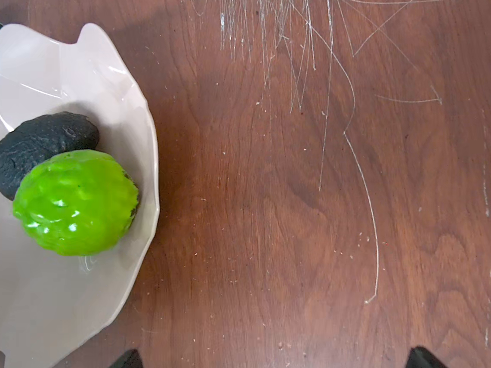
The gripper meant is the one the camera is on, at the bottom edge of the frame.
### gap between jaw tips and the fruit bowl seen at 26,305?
The gap is 24.8 centimetres.

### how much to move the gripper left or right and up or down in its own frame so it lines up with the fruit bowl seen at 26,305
Go 20.0 centimetres left and 9.0 centimetres down.

